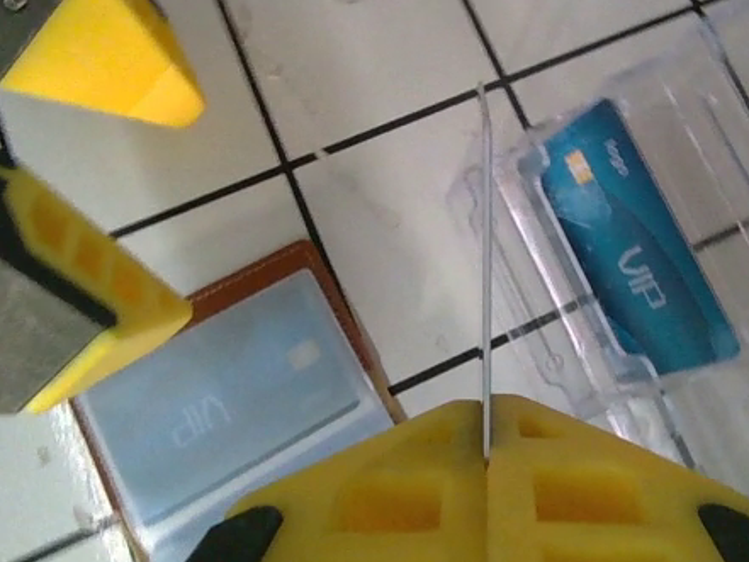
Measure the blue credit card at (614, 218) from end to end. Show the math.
Physical size ≈ 8.8 cm
Opposite edges: (566, 126), (692, 366)
Size in pixels = √((692 − 566)² + (366 − 126)²) = 271 px
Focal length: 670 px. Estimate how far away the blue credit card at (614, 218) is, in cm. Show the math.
Distance = focal length × physical size ÷ size in pixels = 670 × 8.8 ÷ 271 = 21.8 cm
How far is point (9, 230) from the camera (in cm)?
12.7
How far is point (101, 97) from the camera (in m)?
0.233
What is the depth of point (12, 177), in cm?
13.7
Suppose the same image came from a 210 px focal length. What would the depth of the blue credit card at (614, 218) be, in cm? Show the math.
Distance = focal length × physical size ÷ size in pixels = 210 × 8.8 ÷ 271 = 6.8 cm
